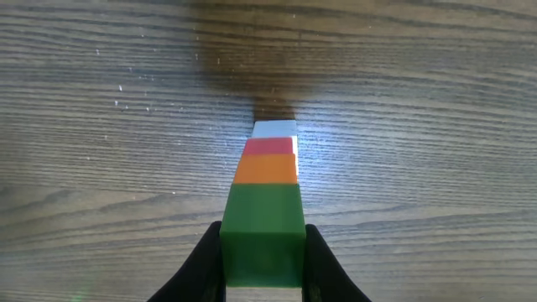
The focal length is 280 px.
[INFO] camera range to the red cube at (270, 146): 0.136 m
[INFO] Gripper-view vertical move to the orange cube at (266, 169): up
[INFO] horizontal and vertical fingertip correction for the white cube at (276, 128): 0.004 m right and 0.010 m up
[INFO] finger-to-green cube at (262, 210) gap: 0.013 m
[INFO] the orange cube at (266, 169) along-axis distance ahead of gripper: 0.026 m
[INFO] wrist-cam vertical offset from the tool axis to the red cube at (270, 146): 0.013 m up
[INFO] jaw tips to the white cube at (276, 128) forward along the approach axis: 0.078 m
